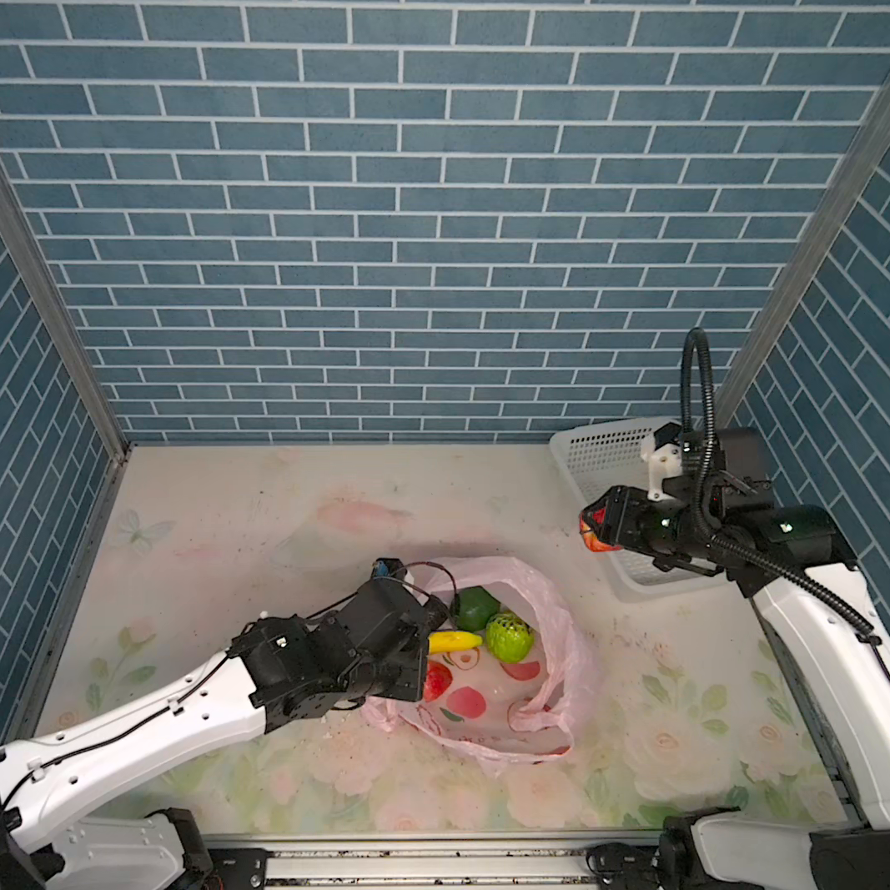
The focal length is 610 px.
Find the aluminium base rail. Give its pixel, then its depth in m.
(437, 880), 0.769 m
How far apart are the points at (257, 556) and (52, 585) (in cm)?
34.5
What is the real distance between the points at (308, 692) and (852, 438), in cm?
85.9
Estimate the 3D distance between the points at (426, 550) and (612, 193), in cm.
62.8
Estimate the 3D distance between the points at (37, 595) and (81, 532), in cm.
17.9
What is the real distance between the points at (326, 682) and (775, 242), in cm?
97.1
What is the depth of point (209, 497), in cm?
116.1
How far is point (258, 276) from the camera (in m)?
1.00
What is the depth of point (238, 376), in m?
1.15
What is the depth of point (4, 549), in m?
0.91
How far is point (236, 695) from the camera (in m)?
0.48
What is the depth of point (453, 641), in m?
0.94
